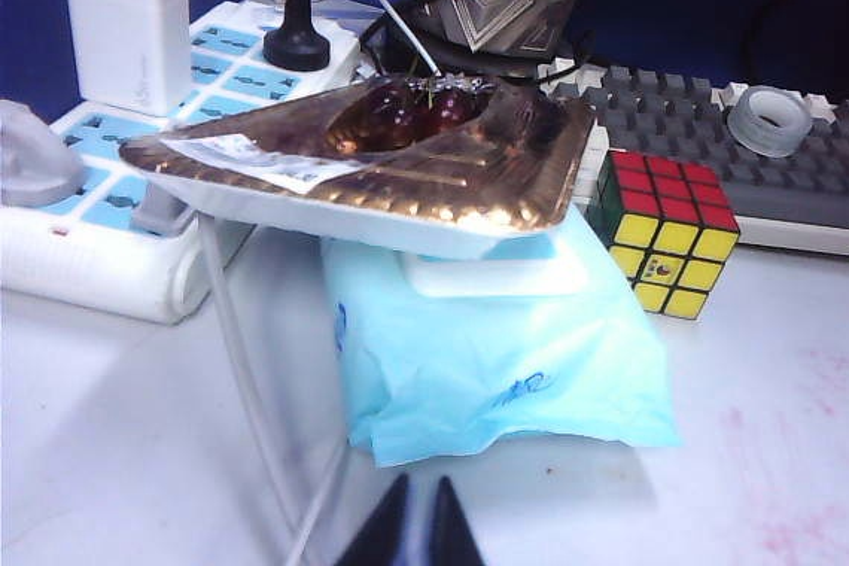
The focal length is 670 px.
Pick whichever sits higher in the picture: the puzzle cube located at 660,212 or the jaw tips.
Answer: The puzzle cube located at 660,212
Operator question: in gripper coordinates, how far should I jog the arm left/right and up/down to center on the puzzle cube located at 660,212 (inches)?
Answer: 3.4 in right, 2.8 in down
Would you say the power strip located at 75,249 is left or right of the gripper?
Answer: Left
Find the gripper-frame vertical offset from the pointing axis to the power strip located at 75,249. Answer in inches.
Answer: 2.3 in down
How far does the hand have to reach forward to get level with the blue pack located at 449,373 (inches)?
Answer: Roughly 4.0 in
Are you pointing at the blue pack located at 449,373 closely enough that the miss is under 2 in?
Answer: No
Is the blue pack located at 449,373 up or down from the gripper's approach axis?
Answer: Down
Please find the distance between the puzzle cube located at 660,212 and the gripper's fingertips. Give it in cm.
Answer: Roughly 23.6 cm
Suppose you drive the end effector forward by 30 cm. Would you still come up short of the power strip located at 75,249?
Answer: No
